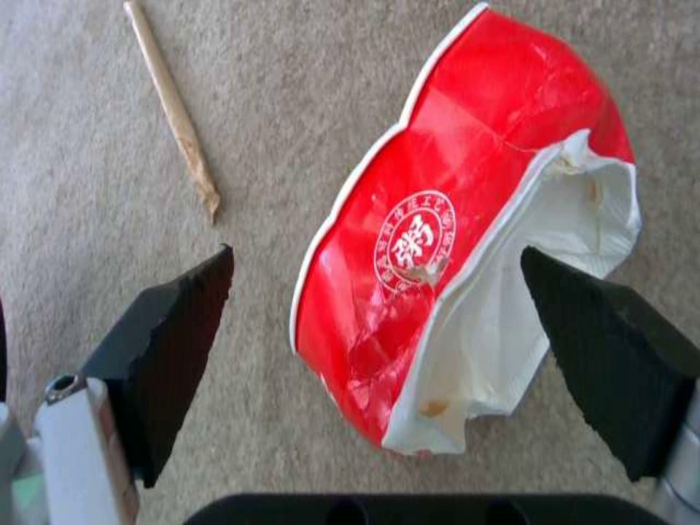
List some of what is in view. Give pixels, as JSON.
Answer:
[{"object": "crushed red cup", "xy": [467, 240]}]

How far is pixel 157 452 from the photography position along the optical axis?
7.8 cm

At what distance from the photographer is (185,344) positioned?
91mm

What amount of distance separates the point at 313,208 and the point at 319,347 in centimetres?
8.0

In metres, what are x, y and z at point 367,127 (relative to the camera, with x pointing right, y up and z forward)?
(0.011, 0.063, 0.217)

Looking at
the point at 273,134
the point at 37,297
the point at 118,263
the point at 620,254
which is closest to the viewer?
the point at 620,254

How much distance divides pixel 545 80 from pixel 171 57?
0.331 metres

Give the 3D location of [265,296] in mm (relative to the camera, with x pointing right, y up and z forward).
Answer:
(-55, -16, 234)

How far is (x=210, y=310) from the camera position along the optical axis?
107 mm

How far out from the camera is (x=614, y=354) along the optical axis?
0.082 m

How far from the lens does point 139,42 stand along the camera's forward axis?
13.30 inches

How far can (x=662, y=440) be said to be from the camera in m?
0.071

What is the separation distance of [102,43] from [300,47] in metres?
0.298

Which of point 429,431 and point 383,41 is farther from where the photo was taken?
point 383,41

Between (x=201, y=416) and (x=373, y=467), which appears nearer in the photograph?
(x=373, y=467)

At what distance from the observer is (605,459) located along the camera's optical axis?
14.2cm

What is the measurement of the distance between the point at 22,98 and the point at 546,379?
66.7 cm

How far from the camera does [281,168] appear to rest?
9.62 inches
